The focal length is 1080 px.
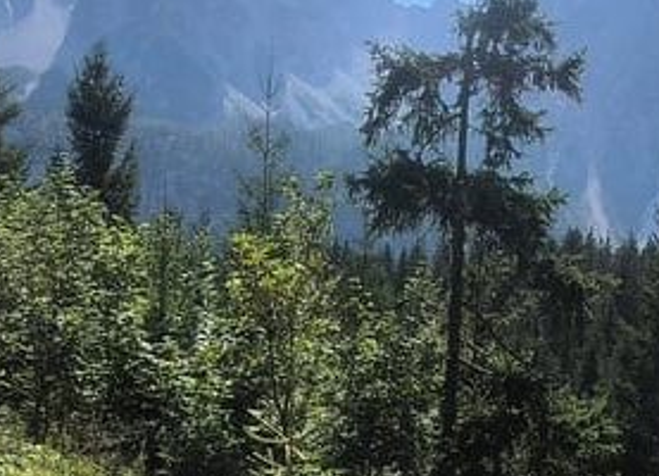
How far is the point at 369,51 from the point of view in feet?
69.4

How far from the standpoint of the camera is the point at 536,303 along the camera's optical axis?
19934 millimetres

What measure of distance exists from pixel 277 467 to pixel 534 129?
1495 centimetres

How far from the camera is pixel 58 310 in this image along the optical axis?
12.9 metres

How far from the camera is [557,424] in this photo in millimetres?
19297

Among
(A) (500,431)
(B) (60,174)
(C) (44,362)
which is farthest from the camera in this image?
(A) (500,431)

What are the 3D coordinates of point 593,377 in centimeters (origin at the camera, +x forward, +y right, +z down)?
(5785, 1443, 760)

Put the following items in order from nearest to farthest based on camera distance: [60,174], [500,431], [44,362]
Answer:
[44,362], [60,174], [500,431]

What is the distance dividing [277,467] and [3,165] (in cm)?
3225

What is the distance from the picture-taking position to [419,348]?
62.5 feet

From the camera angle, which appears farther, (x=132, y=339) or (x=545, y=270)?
(x=545, y=270)

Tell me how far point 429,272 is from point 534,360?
3289 millimetres

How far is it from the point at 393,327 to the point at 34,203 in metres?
7.36

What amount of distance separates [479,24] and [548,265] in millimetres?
4578

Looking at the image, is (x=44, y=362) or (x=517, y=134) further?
(x=517, y=134)

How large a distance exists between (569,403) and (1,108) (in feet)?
90.9

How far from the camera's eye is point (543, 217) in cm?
1925

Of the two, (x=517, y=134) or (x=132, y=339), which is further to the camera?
(x=517, y=134)

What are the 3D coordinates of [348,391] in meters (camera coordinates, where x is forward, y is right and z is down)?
(17.43, 0.32, 2.50)

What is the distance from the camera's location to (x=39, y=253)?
12885 millimetres

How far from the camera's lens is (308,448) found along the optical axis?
7.53m

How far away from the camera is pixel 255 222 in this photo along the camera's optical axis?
18.8 meters

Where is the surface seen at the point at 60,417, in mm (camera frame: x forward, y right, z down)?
(12374, -3065, 2059)
